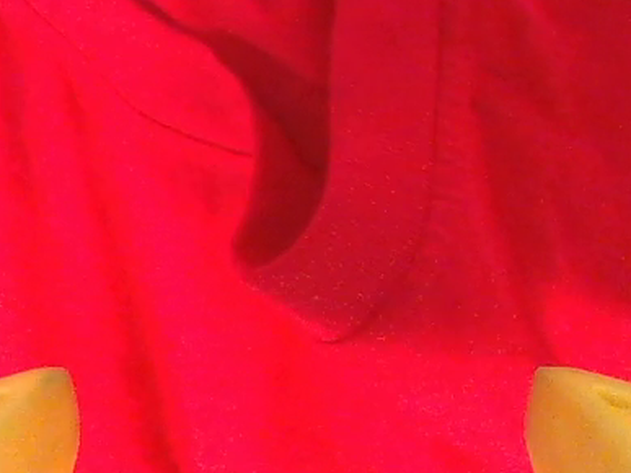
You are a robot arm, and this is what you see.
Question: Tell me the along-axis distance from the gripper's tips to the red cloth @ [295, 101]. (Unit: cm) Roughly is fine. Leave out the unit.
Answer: 6

